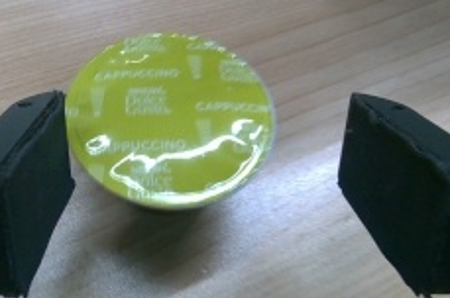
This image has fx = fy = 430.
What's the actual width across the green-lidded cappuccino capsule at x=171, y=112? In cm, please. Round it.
About 5cm
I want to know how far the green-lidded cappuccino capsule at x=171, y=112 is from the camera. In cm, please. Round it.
About 11cm
